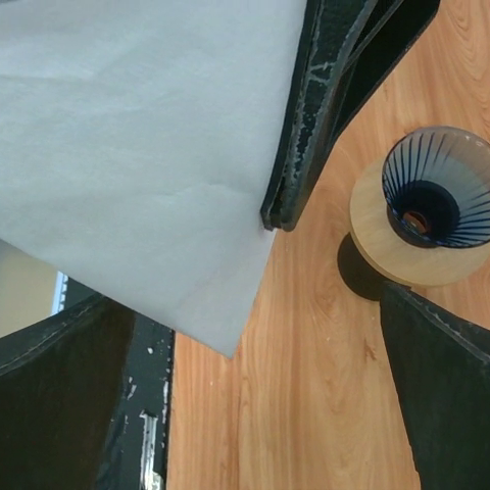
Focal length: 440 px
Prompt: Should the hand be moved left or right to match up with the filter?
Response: Right

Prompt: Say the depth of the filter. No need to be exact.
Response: ~35 centimetres

